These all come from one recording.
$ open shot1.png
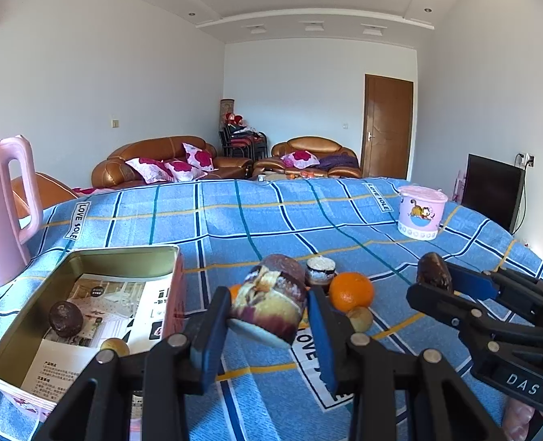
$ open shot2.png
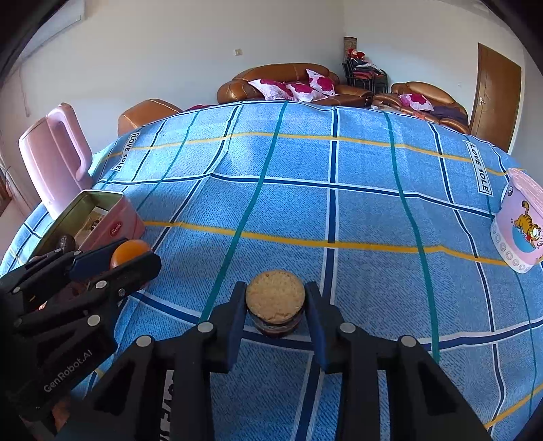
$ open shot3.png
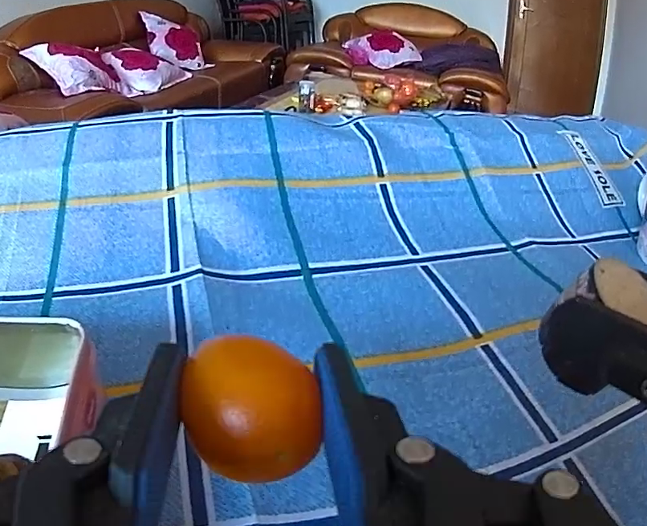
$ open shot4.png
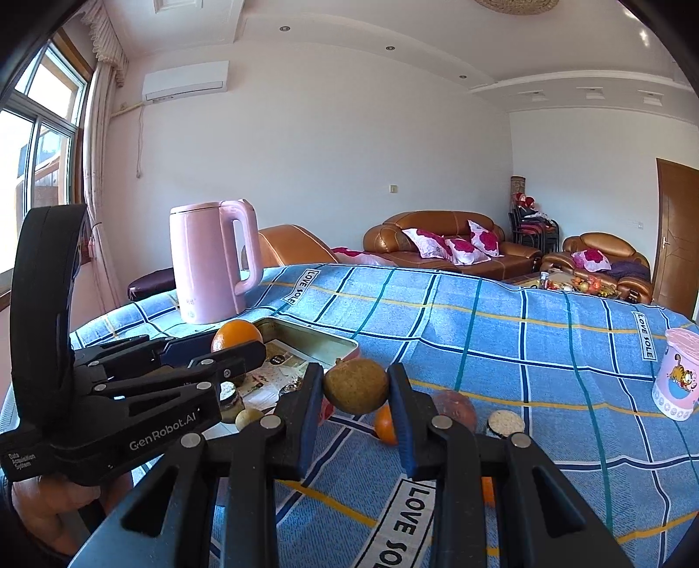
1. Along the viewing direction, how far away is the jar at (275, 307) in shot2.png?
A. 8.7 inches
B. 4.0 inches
B.
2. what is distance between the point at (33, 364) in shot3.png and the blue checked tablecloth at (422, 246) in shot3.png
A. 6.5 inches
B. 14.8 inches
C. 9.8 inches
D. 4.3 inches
C.
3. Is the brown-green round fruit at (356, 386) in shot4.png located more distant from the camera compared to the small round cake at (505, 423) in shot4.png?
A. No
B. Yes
A.
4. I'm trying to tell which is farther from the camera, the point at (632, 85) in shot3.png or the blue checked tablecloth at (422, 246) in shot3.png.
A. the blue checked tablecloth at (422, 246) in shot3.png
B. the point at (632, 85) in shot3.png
B.
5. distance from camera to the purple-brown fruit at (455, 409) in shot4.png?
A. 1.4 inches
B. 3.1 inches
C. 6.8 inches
C.
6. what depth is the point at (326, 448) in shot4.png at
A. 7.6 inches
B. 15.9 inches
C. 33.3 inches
A.
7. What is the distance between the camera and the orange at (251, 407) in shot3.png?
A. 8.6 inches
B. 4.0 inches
B.
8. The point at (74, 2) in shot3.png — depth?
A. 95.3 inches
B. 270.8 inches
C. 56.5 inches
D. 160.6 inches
A.
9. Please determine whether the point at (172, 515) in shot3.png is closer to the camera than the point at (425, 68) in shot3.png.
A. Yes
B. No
A.
